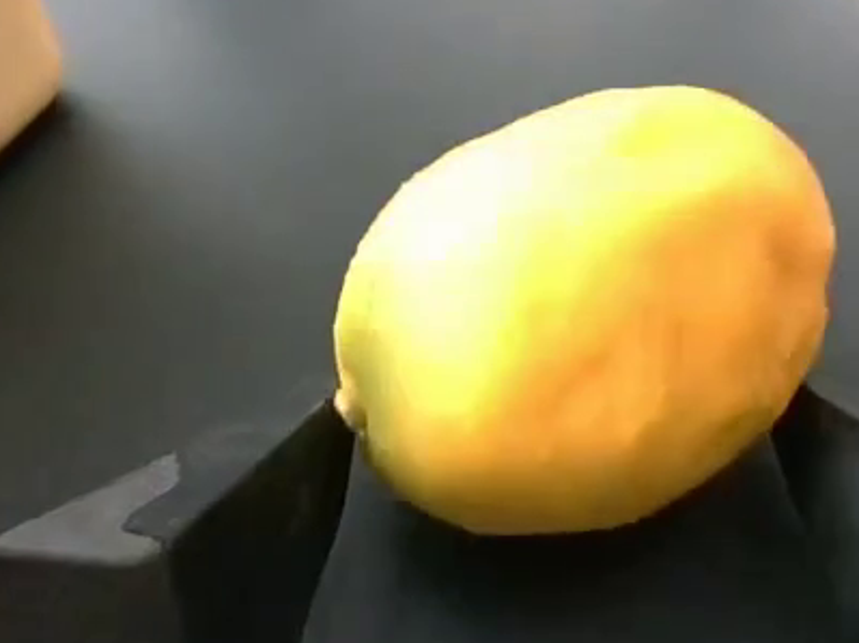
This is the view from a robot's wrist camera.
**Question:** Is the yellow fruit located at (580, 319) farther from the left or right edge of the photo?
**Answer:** Left.

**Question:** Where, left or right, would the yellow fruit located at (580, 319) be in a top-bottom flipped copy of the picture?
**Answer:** Right.

